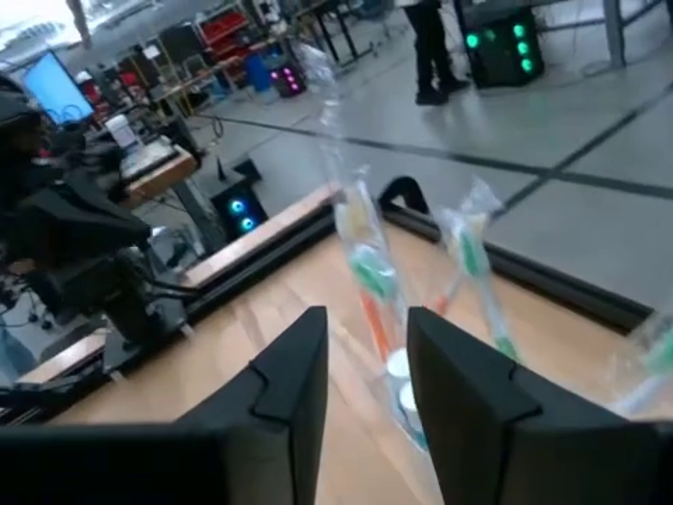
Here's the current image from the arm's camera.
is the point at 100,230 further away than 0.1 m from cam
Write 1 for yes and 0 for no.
1
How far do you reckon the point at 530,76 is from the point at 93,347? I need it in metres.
3.431
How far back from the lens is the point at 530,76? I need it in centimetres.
327.3
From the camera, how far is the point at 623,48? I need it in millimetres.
2779
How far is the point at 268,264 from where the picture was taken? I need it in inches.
26.1
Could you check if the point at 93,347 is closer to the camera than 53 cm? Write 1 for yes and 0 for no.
0
